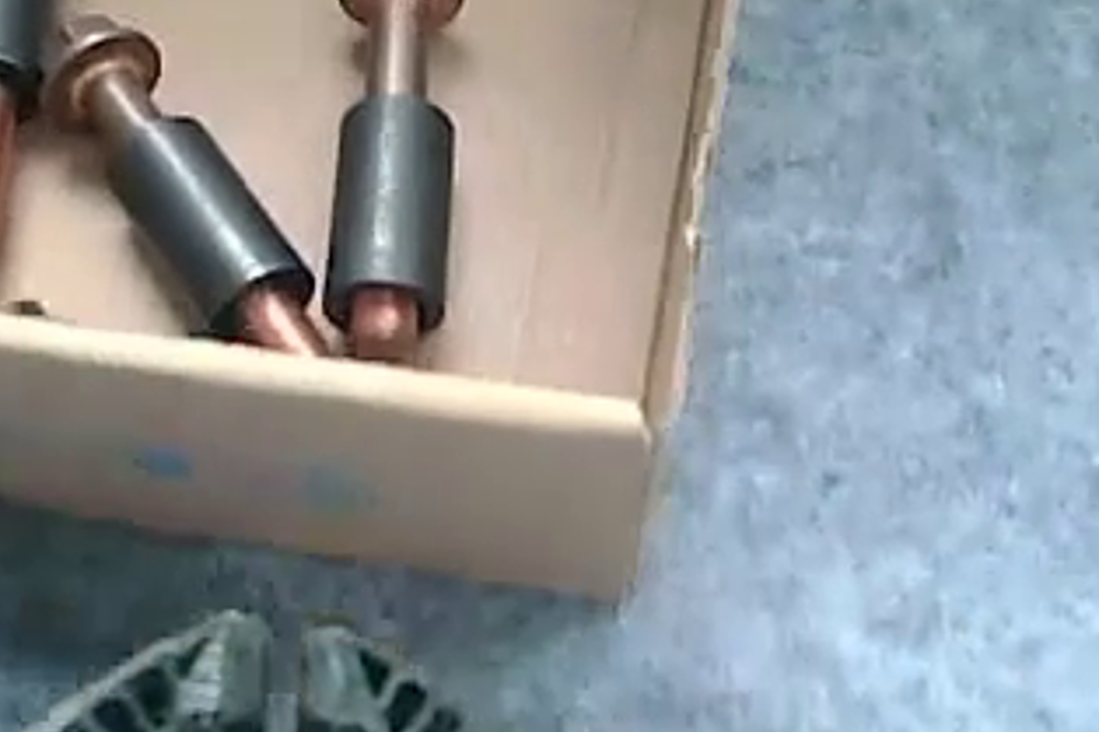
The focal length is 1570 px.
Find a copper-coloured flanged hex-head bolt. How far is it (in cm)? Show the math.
Location: (173, 180)
Opposite edges: (140, 231), (230, 165)
Apparent size = sqrt((230 - 140)^2 + (231 - 165)^2) = 112 px
True size ≈ 1.7 cm
Depth = focal length * true size / apparent size = 1570 * 1.7 / 112 = 23.8 cm
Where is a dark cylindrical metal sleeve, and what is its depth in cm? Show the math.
Location: (400, 145)
Opposite edges: (334, 209), (449, 216)
Apparent size = sqrt((449 - 334)^2 + (216 - 209)^2) = 115 px
True size ≈ 1.7 cm
Depth = focal length * true size / apparent size = 1570 * 1.7 / 115 = 23.2 cm
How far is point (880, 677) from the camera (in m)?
0.206
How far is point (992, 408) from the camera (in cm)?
22.4
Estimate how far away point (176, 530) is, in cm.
22.3
